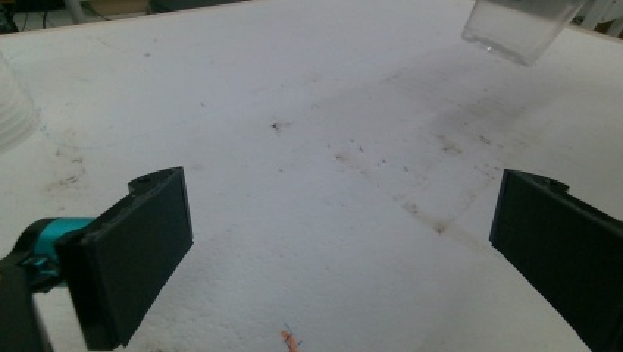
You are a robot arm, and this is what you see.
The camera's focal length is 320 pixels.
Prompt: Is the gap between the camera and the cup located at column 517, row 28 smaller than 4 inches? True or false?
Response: False

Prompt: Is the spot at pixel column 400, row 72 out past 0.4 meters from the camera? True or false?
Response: False

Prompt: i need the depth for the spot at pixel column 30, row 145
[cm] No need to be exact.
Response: 18 centimeters

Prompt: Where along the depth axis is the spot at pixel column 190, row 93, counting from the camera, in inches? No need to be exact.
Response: 9 inches

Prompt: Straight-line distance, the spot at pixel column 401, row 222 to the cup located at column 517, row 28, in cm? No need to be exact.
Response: 13 centimeters

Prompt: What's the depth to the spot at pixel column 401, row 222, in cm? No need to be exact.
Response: 16 centimeters

